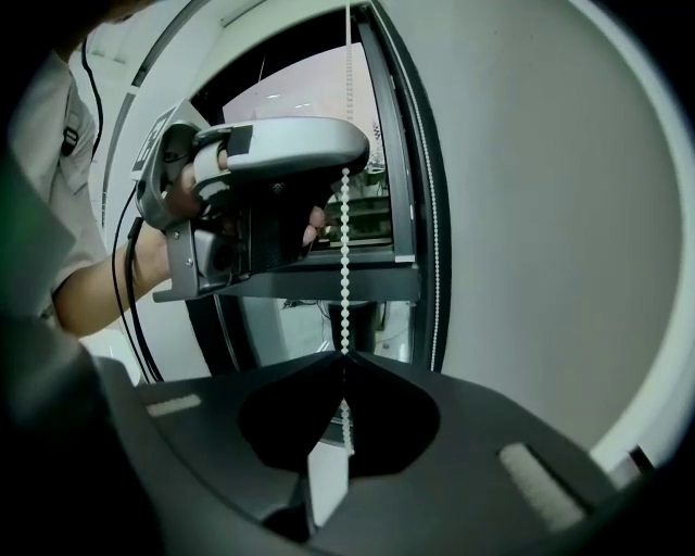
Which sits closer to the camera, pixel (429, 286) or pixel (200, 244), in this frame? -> Pixel (200, 244) is nearer.
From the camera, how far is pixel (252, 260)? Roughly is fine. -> It's about 13 cm away.
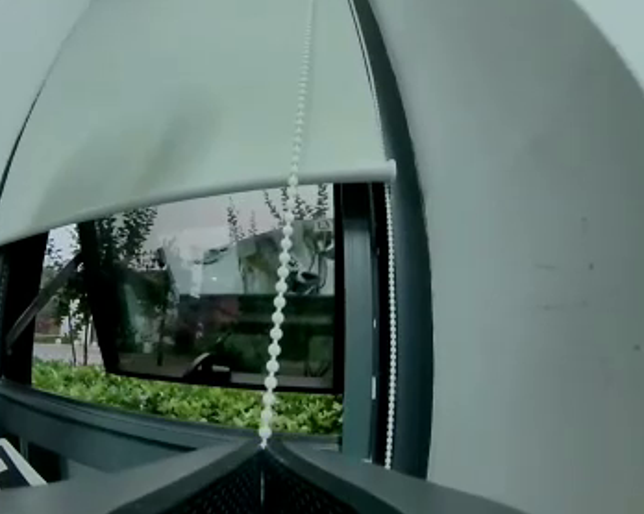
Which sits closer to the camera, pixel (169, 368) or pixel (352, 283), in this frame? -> Pixel (352, 283) is nearer.
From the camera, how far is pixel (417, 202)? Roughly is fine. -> It's about 30 cm away.
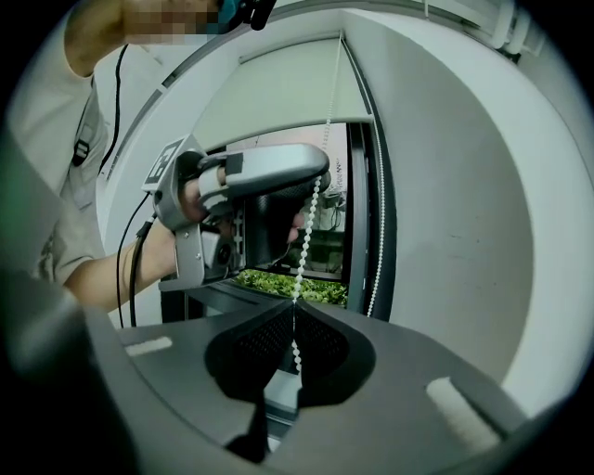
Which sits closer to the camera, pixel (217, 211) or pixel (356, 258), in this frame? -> Pixel (217, 211) is nearer.
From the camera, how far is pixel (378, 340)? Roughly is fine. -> It's about 5 cm away.
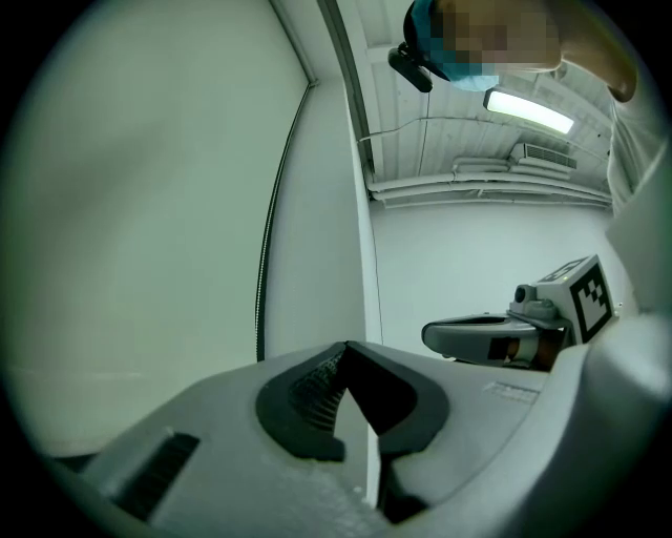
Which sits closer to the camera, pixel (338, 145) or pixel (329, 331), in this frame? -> Pixel (329, 331) is nearer.
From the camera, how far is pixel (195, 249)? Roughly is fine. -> It's about 18 cm away.
